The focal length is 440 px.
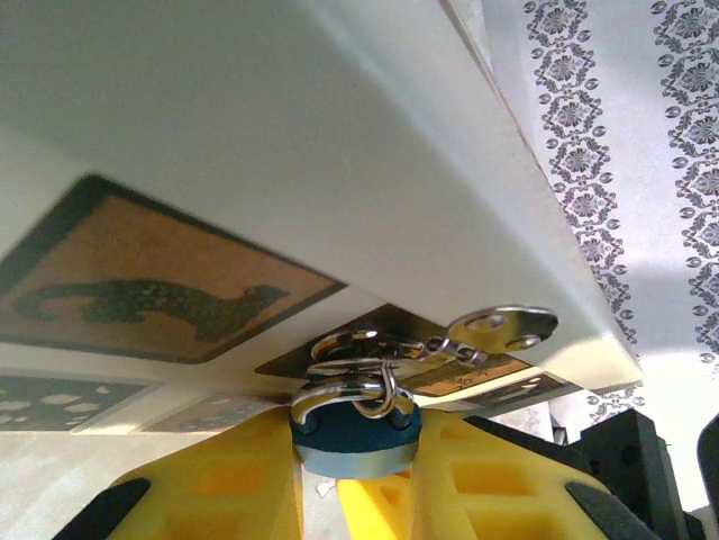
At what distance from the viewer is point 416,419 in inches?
3.28

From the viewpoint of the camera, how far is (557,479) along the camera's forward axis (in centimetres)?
6.5

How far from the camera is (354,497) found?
0.406 feet

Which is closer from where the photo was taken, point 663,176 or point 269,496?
point 269,496

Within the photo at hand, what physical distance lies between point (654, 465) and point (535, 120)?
1.807 feet

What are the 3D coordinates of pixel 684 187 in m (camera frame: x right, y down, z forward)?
(0.394, -0.102, 0.517)

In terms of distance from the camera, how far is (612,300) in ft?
1.897

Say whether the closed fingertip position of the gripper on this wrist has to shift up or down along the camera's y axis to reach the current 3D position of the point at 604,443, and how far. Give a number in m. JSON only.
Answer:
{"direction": "down", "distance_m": 0.023}

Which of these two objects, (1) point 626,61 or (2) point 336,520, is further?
(1) point 626,61

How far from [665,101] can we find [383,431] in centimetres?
61.2

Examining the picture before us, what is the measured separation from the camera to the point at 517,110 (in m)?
0.604

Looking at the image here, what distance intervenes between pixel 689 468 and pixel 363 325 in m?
0.702

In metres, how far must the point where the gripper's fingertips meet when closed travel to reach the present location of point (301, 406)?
0.025

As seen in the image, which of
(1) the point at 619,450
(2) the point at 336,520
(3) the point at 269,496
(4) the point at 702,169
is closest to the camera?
(3) the point at 269,496

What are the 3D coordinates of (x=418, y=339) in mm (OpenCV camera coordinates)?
(11, 11, 72)

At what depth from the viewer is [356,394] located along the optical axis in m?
0.072

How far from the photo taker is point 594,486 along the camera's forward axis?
0.207ft

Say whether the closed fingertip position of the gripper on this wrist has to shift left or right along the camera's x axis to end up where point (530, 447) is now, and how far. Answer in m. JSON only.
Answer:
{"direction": "right", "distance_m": 0.053}

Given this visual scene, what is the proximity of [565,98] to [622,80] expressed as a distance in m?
0.065

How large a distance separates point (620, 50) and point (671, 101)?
8.7 cm

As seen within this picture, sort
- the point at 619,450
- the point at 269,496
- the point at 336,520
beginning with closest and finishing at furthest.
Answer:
the point at 269,496
the point at 619,450
the point at 336,520

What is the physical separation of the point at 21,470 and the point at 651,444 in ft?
0.612

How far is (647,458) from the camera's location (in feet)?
0.446

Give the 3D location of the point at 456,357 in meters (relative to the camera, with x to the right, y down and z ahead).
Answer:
(0.020, 0.016, 0.083)

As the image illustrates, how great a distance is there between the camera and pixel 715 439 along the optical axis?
111 millimetres

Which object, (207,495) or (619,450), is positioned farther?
(619,450)

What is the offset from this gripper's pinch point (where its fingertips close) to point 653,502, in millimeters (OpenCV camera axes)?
(87, 33, 34)
